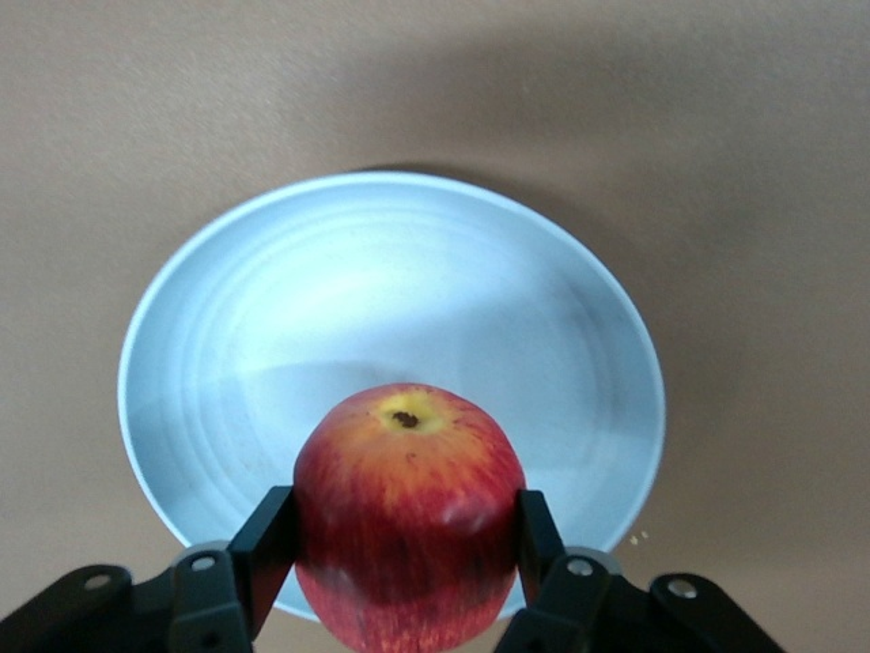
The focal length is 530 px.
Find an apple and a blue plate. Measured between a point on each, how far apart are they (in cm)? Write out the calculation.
Apple: at (409, 510), depth ≈ 13.1 cm
Blue plate: at (246, 342), depth ≈ 20.5 cm
Difference across the image ≈ 7.9 cm
Depth difference = 20.5 - 13.1 = 7.4 cm
Straight-line distance = √(difference across the image² + depth difference²) = √(7.9² + 7.4²) = 10.8 cm
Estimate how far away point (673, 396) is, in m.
0.216
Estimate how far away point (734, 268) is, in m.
0.193
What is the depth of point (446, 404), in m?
0.154
